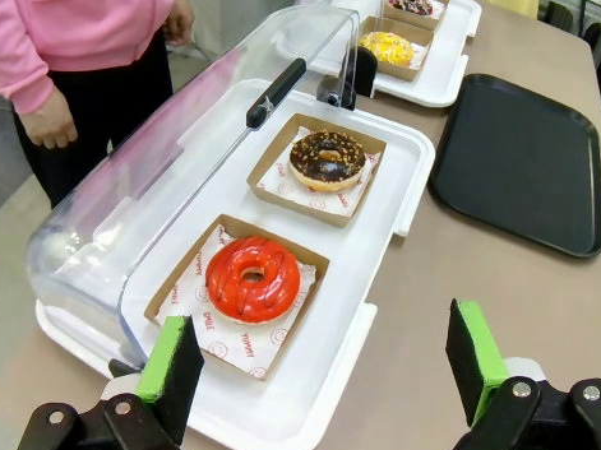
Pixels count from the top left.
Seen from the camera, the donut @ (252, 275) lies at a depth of 45.5 centimetres.
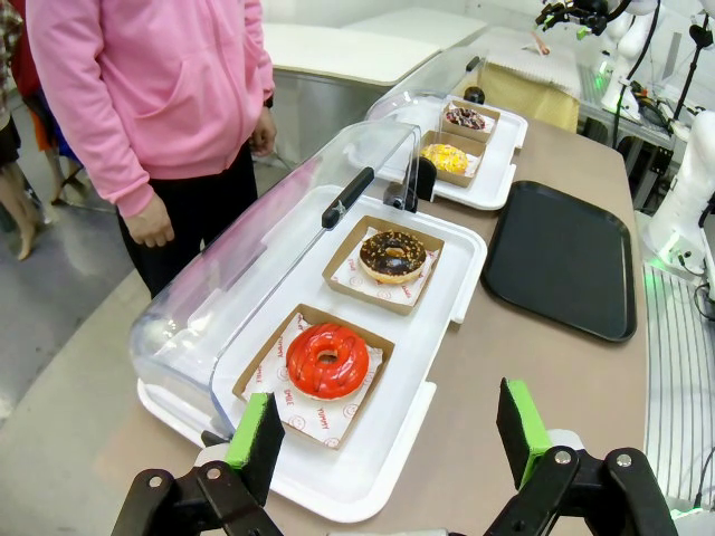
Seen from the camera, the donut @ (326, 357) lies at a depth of 45.5 centimetres.
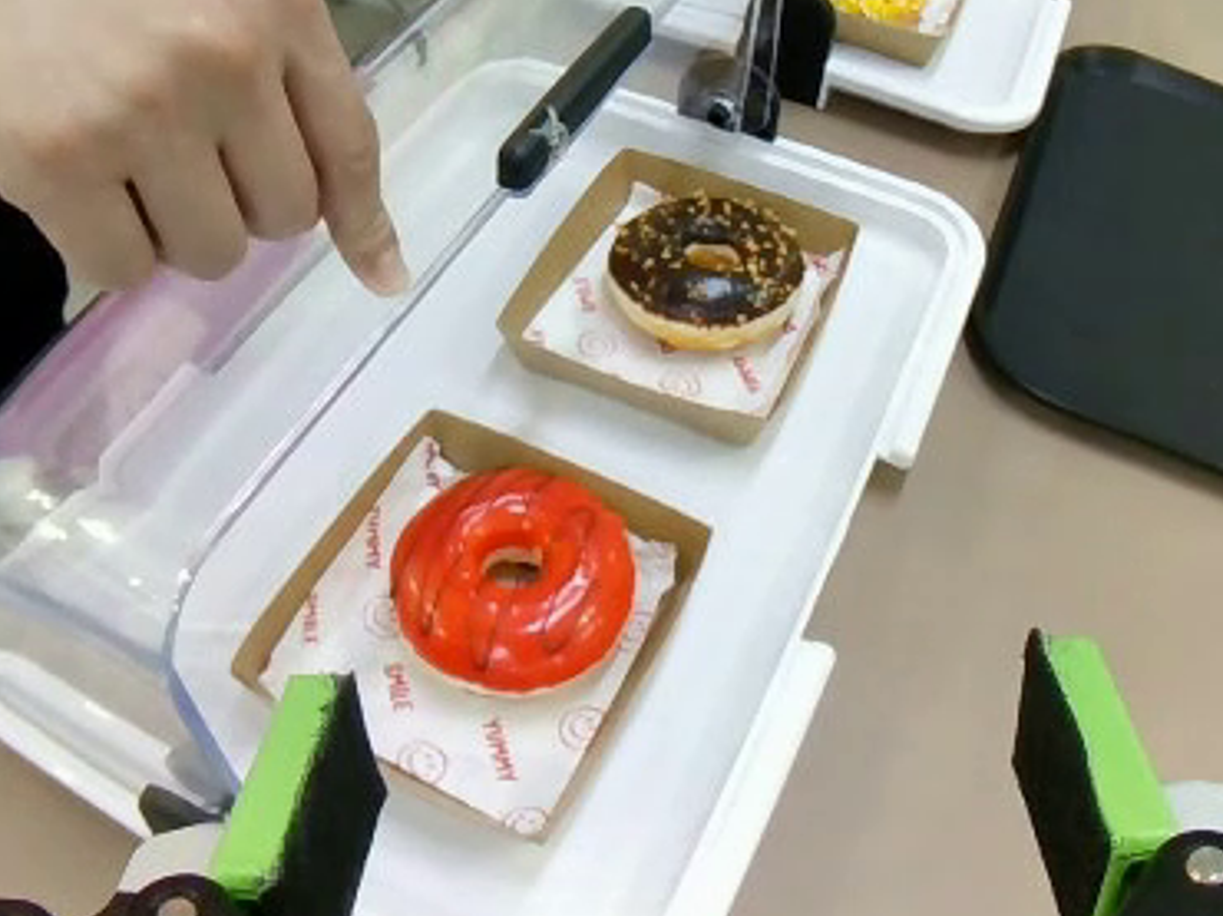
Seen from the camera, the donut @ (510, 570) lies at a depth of 46.1 centimetres.
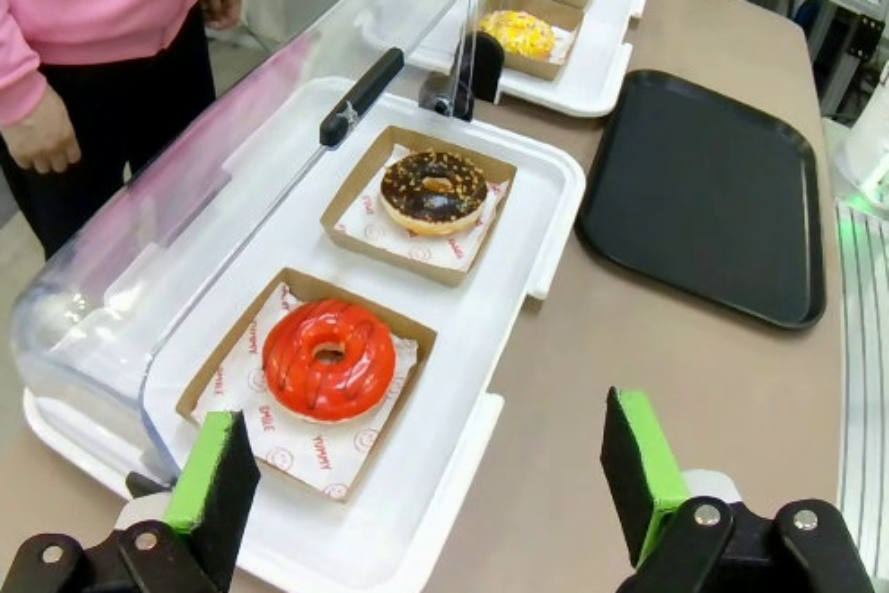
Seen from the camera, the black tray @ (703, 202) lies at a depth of 61.6 centimetres.
